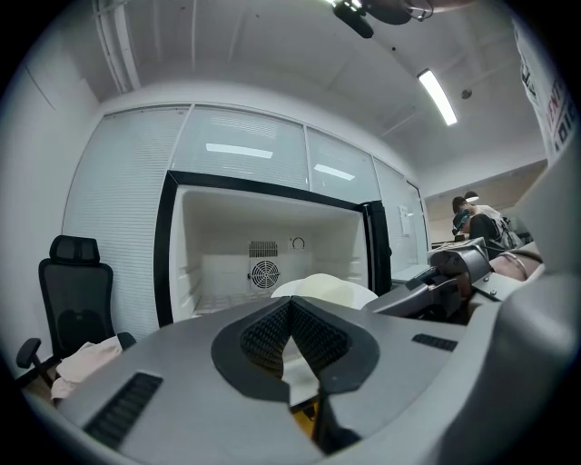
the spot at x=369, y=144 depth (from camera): 65.8 in.
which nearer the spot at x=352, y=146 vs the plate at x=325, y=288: The plate at x=325, y=288.
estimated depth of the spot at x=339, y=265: 14.0 in.
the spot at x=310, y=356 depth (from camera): 3.1 in.
